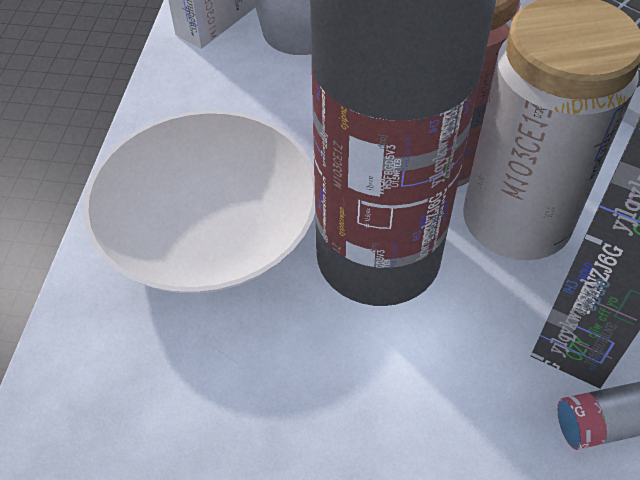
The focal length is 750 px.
please estimate depth for the bowl at 200,201
=> 48 cm.
Which is further off, point 633,149 or the jar at 549,123?
=> The jar at 549,123.
Find the distance between point 590,188 and the camera.
=> 41 cm.
What's the distance to point 52,219 from the camera position?
=> 162 cm.
